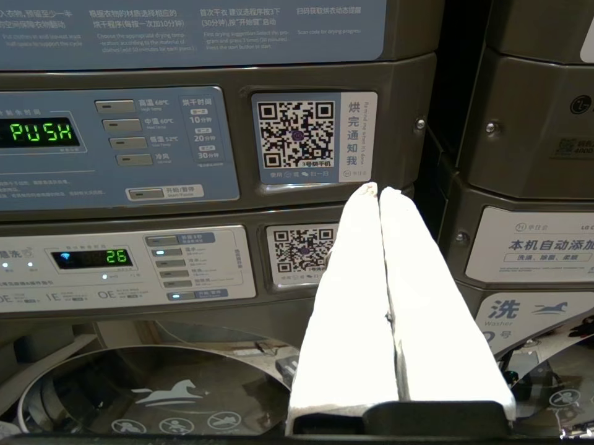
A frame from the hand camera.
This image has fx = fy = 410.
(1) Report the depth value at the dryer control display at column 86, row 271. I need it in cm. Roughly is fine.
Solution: The depth is 41 centimeters.
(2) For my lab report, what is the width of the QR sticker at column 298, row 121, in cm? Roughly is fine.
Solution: That'd be about 6 centimeters.
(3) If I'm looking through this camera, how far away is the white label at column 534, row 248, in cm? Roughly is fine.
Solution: Around 44 centimeters.
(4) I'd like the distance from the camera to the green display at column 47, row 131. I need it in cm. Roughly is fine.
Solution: 31 centimeters from the camera.
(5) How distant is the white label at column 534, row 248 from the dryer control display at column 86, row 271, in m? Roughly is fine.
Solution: Straight line: 0.47 meters.
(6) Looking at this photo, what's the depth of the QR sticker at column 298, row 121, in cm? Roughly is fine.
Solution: Close to 33 centimeters.
